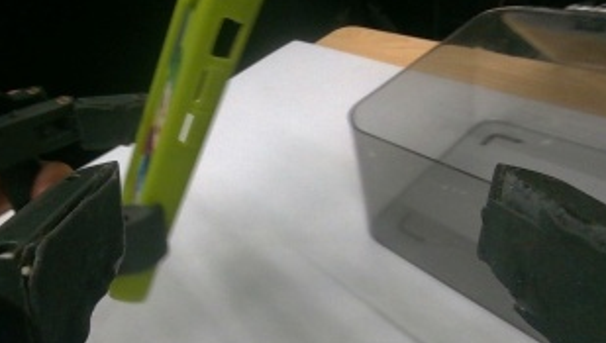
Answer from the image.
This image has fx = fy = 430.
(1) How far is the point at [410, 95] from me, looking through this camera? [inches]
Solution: Approx. 11.5in
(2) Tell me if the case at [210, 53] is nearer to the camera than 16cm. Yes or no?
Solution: Yes
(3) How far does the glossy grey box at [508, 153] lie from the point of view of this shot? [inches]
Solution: Approx. 13.6in
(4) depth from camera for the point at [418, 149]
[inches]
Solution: Approx. 12.9in
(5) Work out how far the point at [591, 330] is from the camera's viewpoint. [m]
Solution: Approx. 0.071m
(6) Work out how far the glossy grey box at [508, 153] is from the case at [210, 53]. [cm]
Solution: Approx. 29.4cm
